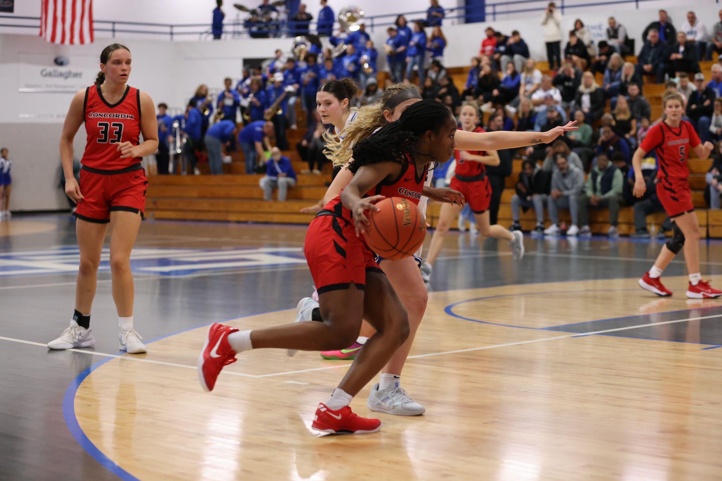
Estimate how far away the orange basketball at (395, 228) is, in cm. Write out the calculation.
Edge pixels: (395, 197), (395, 260)
Real size ≈ 26.8 cm
Apparent size = 260 - 197 = 63 px
Focal length ≈ 840 px
Distance = focal length × real size / apparent size = 840 × 26.8 / 63 = 357.3 cm
